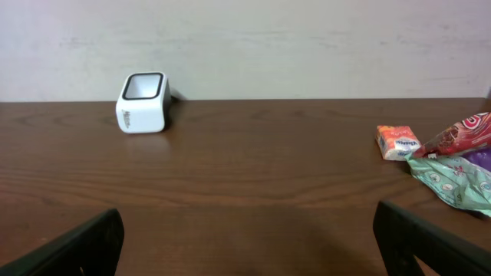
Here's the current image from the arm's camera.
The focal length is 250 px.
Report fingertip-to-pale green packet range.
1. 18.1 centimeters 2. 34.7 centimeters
2. 34.7 centimeters
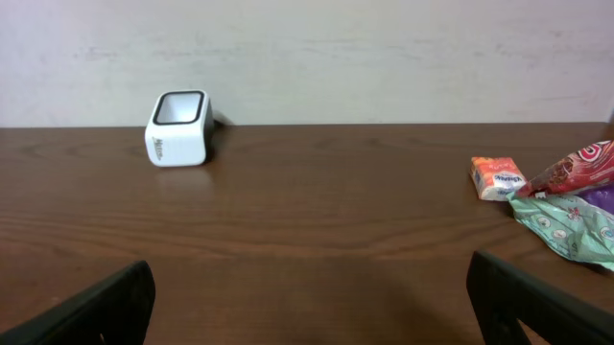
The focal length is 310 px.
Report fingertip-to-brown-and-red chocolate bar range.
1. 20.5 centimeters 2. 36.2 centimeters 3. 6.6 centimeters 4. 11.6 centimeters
2. 36.2 centimeters
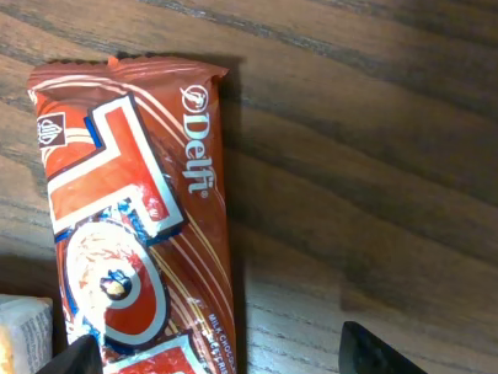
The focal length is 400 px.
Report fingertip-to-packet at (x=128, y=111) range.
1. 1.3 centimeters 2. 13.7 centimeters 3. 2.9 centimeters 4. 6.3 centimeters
4. 6.3 centimeters
